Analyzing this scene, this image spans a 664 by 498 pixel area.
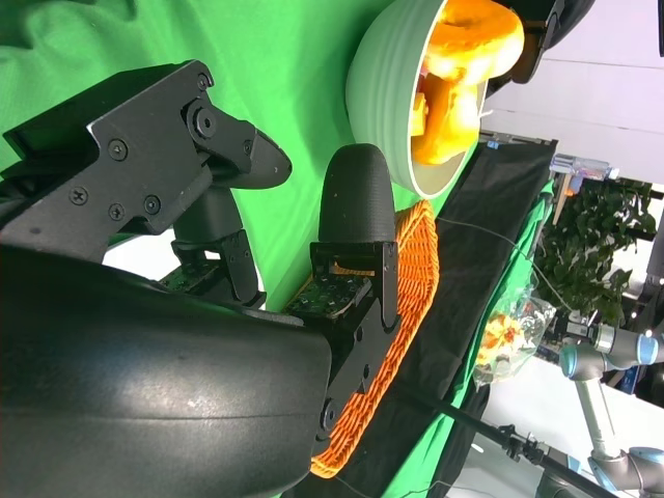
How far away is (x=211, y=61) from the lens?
25.3cm

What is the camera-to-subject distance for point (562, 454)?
128.9cm

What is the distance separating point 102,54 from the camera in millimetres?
200

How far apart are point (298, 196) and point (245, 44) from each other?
0.137 meters

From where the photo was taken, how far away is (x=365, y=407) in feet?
1.562

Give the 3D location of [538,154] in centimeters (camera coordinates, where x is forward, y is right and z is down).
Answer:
(116.7, 58.7, -27.6)

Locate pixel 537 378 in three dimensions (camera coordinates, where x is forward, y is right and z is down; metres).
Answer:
(1.821, 0.913, 0.593)

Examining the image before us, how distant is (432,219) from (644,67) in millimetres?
2309

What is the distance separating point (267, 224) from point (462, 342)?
29.62 inches

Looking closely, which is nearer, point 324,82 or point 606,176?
point 324,82

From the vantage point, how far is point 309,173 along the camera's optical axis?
1.232 ft

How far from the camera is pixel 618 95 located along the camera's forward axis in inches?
85.92

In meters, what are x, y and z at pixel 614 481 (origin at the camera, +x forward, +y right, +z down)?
(1.356, 0.942, 0.796)

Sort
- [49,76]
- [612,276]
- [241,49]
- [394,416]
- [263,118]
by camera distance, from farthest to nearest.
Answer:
[612,276] > [394,416] > [263,118] > [241,49] > [49,76]

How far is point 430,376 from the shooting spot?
93.8 centimetres

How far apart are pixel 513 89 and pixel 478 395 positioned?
2.068 metres

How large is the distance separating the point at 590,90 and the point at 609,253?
2.385 metres

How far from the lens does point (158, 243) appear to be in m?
0.253

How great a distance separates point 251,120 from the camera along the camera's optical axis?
29.7cm

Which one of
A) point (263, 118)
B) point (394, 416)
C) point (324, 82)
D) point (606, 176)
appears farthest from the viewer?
point (606, 176)

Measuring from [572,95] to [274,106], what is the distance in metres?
2.575

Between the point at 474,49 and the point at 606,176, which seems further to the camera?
the point at 606,176

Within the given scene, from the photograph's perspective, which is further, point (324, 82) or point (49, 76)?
point (324, 82)
